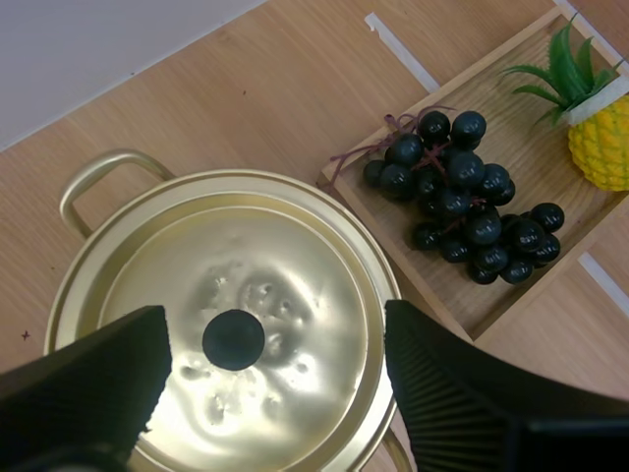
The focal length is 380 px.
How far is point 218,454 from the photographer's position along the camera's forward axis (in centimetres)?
17.7

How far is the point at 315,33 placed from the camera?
0.314 m

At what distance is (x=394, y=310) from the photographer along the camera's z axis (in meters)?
0.114

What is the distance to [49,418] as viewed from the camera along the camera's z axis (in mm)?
68

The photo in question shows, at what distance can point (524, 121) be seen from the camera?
1.013 ft

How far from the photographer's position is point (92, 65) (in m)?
0.278

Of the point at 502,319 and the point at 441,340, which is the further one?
the point at 502,319

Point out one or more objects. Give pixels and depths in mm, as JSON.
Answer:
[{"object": "black knob", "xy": [233, 339], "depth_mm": 159}, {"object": "lid", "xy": [296, 296], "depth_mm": 192}]

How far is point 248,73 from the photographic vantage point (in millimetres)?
299

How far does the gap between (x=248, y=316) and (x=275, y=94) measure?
19.6 cm

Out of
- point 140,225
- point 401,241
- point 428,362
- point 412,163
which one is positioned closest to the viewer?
point 428,362

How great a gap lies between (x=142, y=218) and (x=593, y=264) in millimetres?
322

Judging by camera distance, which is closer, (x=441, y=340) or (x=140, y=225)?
(x=441, y=340)

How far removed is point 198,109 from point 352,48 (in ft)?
0.445

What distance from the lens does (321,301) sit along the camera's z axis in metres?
0.195

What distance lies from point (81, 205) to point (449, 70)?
0.305 meters

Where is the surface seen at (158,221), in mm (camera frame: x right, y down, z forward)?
(-82, -7, 192)

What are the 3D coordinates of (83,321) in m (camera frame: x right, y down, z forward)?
(-0.113, 0.041, 0.179)
